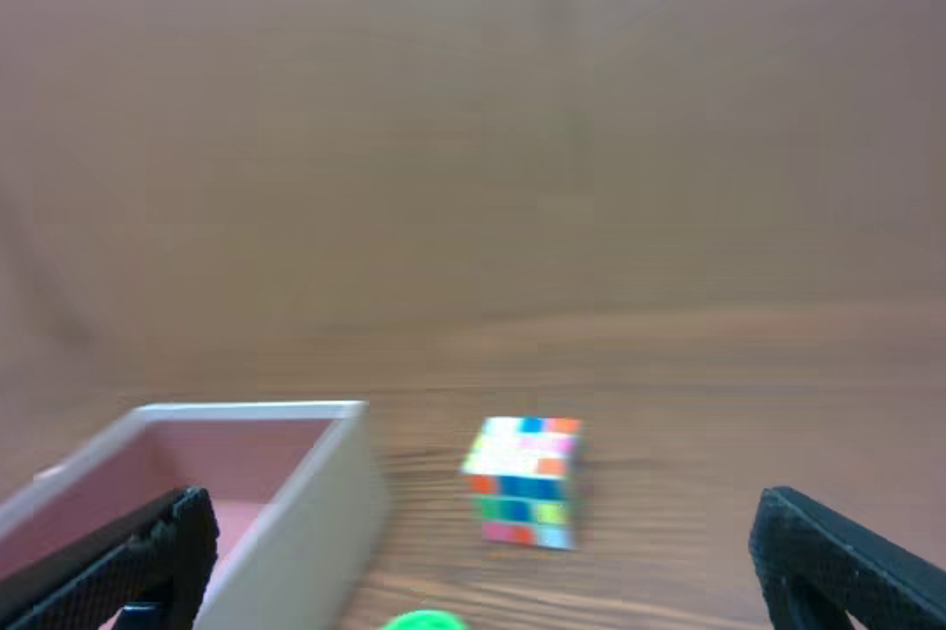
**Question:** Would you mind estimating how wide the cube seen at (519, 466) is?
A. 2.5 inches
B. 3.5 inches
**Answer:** A.

